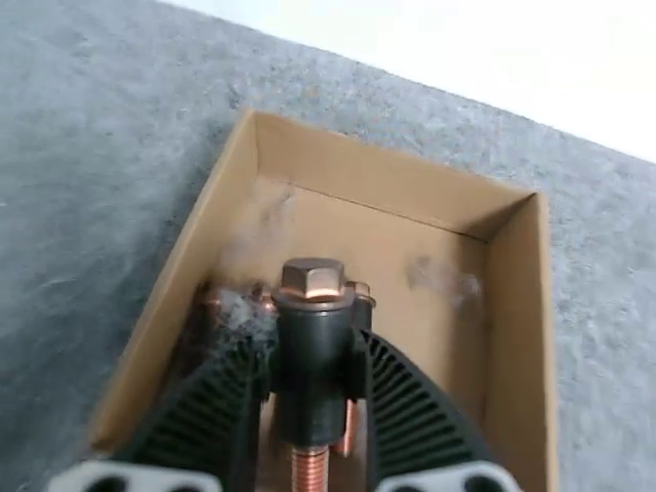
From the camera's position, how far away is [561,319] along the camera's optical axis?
0.250 m

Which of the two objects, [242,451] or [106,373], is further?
[106,373]

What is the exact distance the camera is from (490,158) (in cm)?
30.9

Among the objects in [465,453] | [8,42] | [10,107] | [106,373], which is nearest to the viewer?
[465,453]

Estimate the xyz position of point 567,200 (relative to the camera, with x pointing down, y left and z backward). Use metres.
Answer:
(-0.030, -0.148, -0.301)

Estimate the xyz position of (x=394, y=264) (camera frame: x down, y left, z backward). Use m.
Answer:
(0.010, -0.029, -0.245)

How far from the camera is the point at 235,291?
8.42 inches

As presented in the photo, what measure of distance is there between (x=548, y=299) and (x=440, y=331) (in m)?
0.056

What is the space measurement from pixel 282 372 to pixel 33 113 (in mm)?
241

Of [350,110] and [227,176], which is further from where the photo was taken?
[350,110]

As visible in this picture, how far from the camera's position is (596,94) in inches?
12.36

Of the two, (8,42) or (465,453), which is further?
(8,42)

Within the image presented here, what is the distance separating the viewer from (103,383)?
0.191 metres

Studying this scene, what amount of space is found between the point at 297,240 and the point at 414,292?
0.067 metres

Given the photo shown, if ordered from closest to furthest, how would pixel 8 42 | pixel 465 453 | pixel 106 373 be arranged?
1. pixel 465 453
2. pixel 106 373
3. pixel 8 42

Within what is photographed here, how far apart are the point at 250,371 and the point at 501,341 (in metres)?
0.150

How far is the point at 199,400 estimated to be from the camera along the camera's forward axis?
0.090 metres

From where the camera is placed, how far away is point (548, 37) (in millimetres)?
290

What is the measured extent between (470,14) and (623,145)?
0.154m

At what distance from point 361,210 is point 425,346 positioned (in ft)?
0.273

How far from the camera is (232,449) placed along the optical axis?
0.264 ft

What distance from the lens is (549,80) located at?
0.314 m

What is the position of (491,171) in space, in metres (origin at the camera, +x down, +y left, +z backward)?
(-0.049, -0.100, -0.302)
